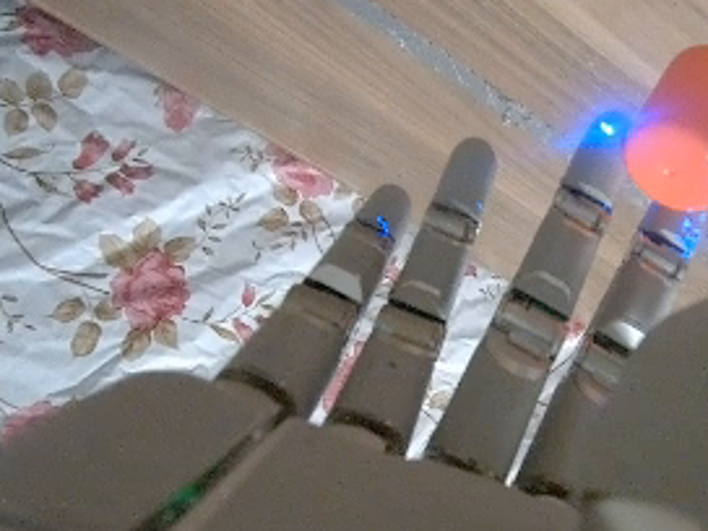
the spot at pixel (240, 331) vs the spot at pixel (451, 35) closest: spot at pixel (451, 35)
less depth (the spot at pixel (519, 160) vs the spot at pixel (68, 300)): spot at pixel (519, 160)
the spot at pixel (165, 126) distance to camera (centimetres): 54.3
depth of the spot at pixel (183, 321) (centimetres): 52.5
the spot at pixel (240, 331)–the spot at pixel (451, 35) distance (centimetres): 32.4
the spot at pixel (186, 188) depth estimate (centimetres): 53.7
